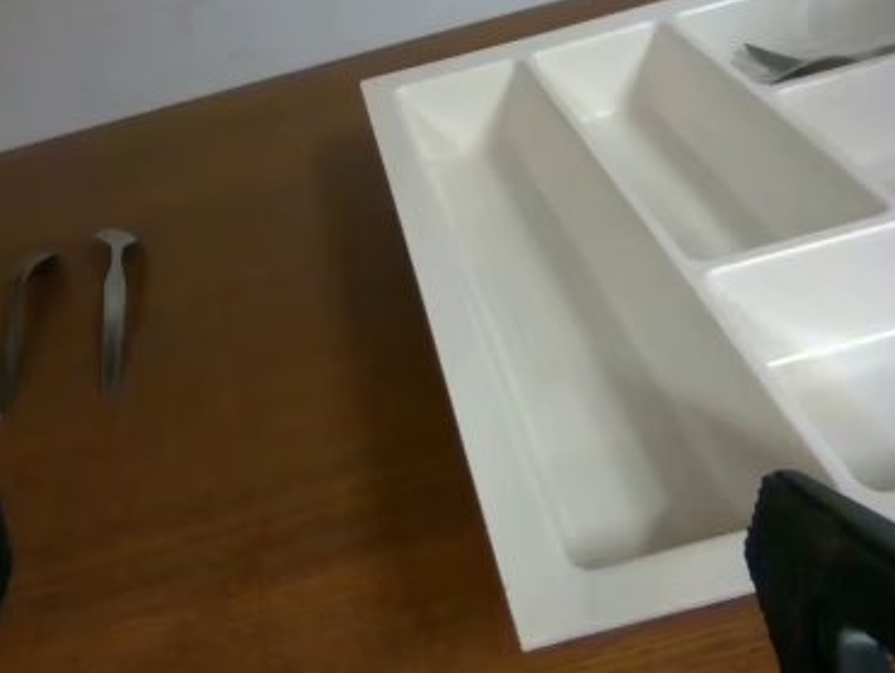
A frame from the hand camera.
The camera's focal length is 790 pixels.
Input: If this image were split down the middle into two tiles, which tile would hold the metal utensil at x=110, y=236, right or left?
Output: Left.
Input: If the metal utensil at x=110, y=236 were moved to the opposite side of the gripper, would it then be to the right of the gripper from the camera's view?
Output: Yes.
